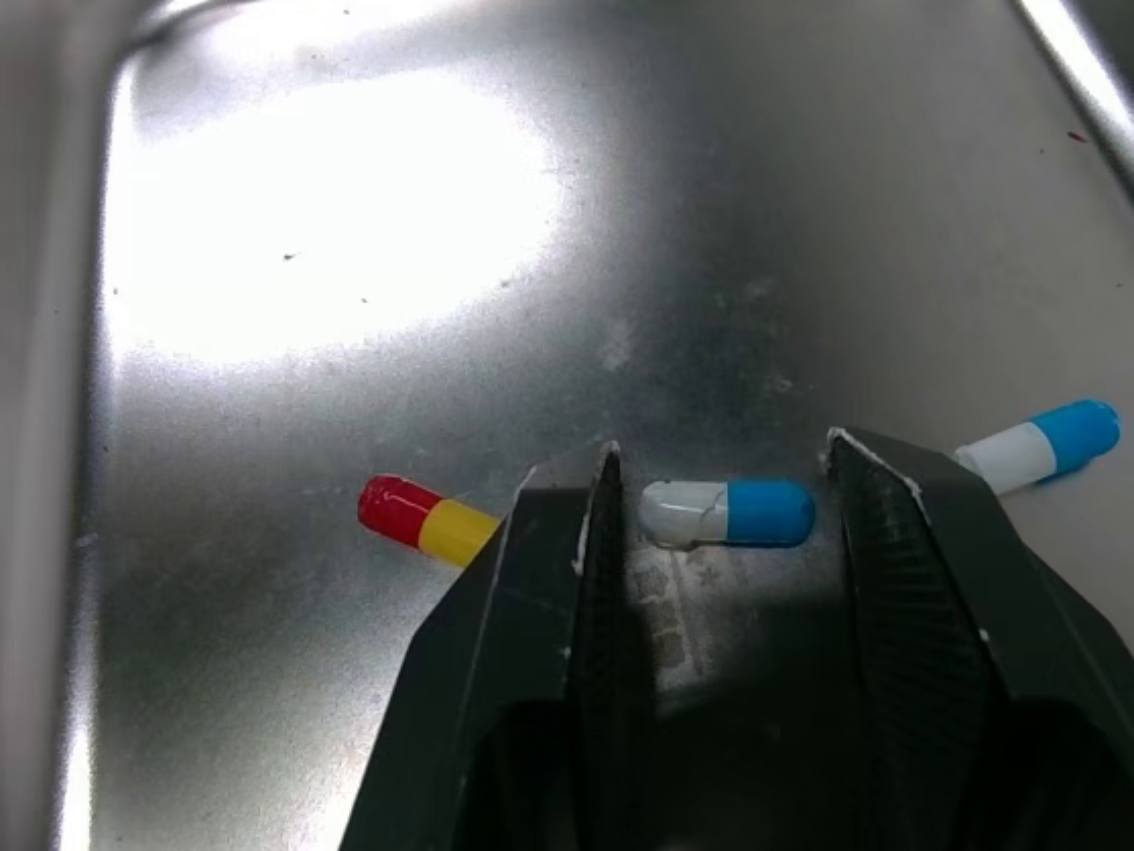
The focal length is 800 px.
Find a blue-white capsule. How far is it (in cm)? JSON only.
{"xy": [742, 510], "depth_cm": 9.8}
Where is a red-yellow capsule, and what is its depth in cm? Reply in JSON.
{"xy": [403, 510], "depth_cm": 9.7}
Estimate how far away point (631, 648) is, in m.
0.095
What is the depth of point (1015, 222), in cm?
11.6
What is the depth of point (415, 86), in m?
0.130
